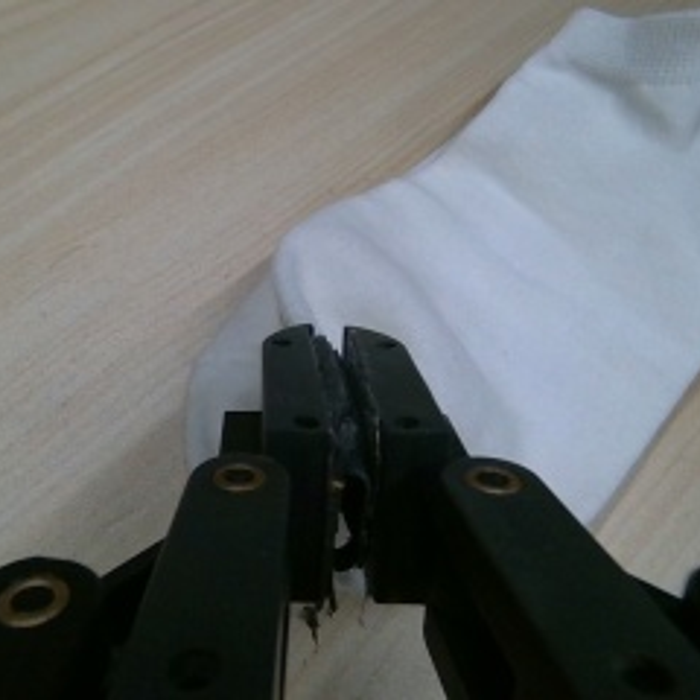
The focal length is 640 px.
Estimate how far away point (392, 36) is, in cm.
19.9
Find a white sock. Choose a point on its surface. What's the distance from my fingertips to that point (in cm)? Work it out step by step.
Where the fingertips would meet: pixel (328, 392), depth ~ 11.4 cm
White sock: pixel (564, 258), depth ~ 14.7 cm
Ahead = object depth - fingertip depth = 14.7 - 11.4 = 3.3 cm
Right of the fingertips ~ 5.8 cm
Down from the fingertips ~ -2.9 cm
Distance = sqrt(ahead**2 + right**2 + down**2) = sqrt(3.3**2 + 5.8**2 + (-2.9)**2) = 7.3 cm
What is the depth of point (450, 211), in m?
0.145
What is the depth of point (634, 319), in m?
0.143
